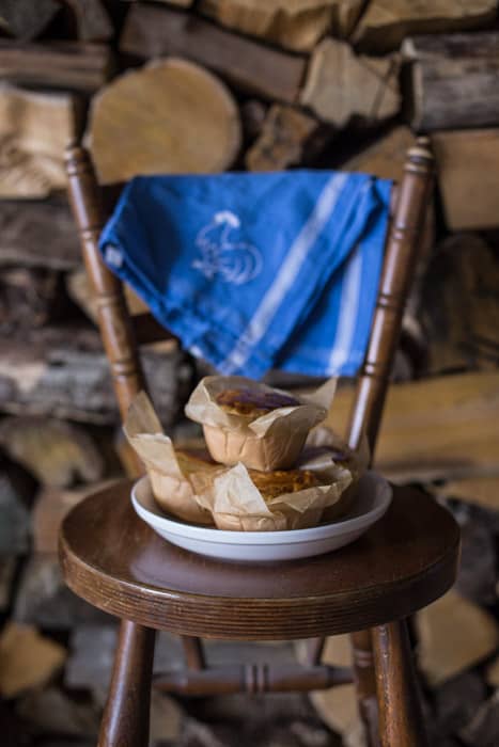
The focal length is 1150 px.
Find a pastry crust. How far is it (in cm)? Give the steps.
Position in the image: (253, 401)
Opposite edges: (215, 400), (299, 402)
Size in pixels = sqrt((299 - 215)^2 + (402 - 400)^2) = 84 px
True size: about 7.7 cm
Depth = focal length * true size / size in pixels = 1150 * 7.7 / 84 = 105.4 cm
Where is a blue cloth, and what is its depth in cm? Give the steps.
Position in the image: (256, 264)
Opposite edges: (100, 238), (376, 285)
Size in pixels = sqrt((376 - 100)^2 + (285 - 238)^2) = 280 px
True size: about 35.2 cm
Depth = focal length * true size / size in pixels = 1150 * 35.2 / 280 = 144.6 cm
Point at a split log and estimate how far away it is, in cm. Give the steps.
Position in the image: (162, 123)
Opposite edges: (87, 133), (237, 113)
Size in pixels = sqrt((237 - 87)^2 + (133 - 113)^2) = 151 px
True size: about 21.0 cm
Depth = focal length * true size / size in pixels = 1150 * 21.0 / 151 = 159.9 cm
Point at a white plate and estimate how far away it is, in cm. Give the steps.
Position in the image: (268, 540)
Opposite edges: (144, 521), (384, 512)
Size in pixels = sqrt((384 - 144)^2 + (521 - 512)^2) = 240 px
True size: about 20.3 cm
Depth = focal length * true size / size in pixels = 1150 * 20.3 / 240 = 97.3 cm
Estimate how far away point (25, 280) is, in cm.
171.5
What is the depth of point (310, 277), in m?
1.444
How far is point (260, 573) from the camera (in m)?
0.980
